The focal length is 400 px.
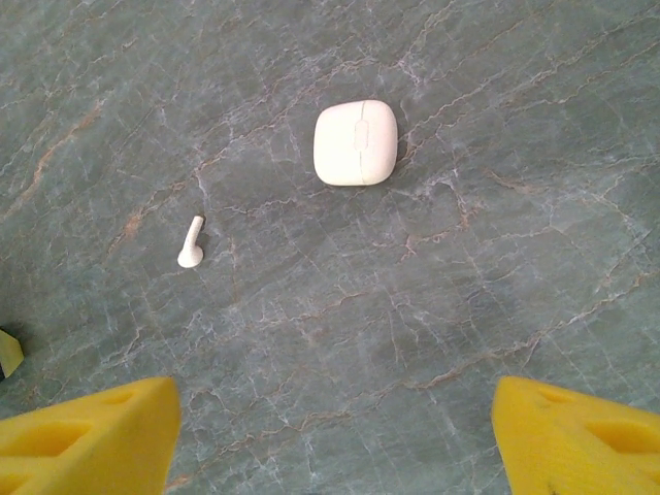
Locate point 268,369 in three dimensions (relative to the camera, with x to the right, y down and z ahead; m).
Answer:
(-0.038, 0.072, 0.231)

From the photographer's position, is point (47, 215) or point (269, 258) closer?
point (269, 258)

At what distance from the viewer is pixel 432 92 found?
0.720ft

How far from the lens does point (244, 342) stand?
0.239m

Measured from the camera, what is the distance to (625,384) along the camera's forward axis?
17.4cm

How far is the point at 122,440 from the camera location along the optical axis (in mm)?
71

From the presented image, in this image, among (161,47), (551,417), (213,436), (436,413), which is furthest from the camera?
(161,47)

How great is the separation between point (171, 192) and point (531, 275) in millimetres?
225

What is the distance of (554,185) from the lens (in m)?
0.193

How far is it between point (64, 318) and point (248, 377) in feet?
0.518

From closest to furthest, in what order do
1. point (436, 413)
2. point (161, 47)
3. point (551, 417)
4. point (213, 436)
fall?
point (551, 417)
point (436, 413)
point (213, 436)
point (161, 47)

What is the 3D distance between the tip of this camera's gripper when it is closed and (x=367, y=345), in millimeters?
123

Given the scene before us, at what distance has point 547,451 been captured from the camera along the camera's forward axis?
0.234 feet

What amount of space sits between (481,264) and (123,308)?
23.1cm

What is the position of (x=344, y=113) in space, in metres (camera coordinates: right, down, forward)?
(0.006, -0.069, 0.215)

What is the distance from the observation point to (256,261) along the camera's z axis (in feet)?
0.797

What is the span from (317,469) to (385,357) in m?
0.072

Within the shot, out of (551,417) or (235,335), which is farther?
(235,335)

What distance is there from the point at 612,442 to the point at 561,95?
0.178 metres

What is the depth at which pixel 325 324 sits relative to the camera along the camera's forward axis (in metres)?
0.223

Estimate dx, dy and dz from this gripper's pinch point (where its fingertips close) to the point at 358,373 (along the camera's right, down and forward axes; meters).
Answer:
(0.012, 0.034, 0.120)

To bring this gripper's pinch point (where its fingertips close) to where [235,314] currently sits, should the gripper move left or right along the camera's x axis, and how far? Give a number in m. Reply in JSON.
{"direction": "left", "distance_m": 0.060}

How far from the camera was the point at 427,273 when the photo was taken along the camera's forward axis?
0.208 meters

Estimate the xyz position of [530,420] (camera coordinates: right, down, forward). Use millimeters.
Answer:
(38, 34, 77)

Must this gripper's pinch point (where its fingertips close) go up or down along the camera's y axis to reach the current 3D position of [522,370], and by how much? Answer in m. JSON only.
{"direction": "down", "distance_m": 0.024}

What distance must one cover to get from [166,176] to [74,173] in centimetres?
9.0
